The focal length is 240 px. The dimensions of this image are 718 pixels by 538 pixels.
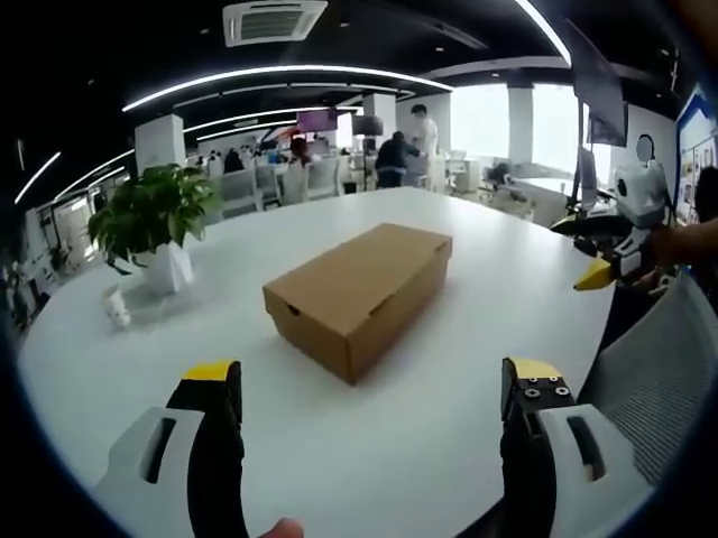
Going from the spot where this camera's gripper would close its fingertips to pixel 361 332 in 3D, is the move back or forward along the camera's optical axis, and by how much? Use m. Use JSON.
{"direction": "forward", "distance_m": 0.110}

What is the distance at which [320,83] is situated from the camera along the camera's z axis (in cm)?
442.4

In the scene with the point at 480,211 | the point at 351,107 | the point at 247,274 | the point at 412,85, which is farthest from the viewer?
the point at 351,107

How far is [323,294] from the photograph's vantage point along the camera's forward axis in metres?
0.28

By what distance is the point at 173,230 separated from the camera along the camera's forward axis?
333 mm

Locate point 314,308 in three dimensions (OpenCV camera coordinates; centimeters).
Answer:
(-6.0, 5.4, 25.4)

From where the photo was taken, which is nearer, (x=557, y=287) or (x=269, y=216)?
(x=557, y=287)

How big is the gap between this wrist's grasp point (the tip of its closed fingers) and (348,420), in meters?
0.16

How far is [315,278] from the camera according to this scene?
31.0 cm

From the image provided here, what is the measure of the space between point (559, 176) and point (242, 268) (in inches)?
191.21

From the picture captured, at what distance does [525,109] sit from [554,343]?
5.31m

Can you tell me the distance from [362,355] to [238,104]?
22.646 ft

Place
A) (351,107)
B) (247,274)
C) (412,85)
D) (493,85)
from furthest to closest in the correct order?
(351,107) → (412,85) → (493,85) → (247,274)

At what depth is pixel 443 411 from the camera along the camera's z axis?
8.56 inches

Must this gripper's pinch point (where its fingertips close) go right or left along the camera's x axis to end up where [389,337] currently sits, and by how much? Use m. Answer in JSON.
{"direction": "right", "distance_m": 0.030}

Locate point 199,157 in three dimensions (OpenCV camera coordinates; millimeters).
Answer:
(-4813, -2896, 4999)

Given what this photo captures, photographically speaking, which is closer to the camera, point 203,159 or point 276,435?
point 276,435

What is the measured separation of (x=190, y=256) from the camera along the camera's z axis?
2.027 ft

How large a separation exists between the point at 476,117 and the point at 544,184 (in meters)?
3.60

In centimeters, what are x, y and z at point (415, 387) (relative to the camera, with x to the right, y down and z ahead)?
(5.6, 15.3, 25.3)

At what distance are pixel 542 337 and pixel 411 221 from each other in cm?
56.7

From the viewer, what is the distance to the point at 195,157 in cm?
493.0

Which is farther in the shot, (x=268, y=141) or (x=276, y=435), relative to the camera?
(x=268, y=141)

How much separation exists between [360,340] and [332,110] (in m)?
3.67

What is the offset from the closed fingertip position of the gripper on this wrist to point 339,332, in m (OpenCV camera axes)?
(-0.026, 0.019, 0.096)

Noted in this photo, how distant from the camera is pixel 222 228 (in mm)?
850

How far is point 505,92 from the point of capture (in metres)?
3.55
